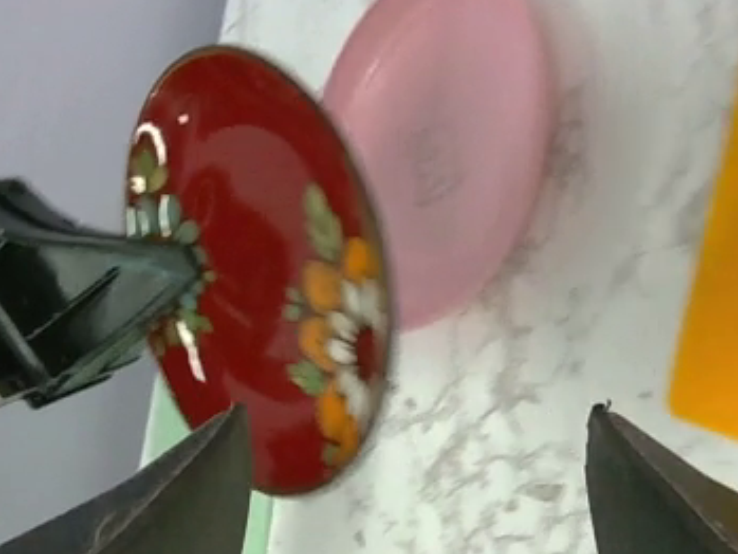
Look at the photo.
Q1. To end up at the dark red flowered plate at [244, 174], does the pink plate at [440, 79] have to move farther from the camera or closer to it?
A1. Closer.

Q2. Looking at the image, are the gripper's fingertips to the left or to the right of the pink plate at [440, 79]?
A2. Left.

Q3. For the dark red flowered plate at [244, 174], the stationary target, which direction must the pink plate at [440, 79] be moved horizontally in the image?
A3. Left.

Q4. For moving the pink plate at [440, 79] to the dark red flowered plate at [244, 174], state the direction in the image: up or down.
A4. Down.

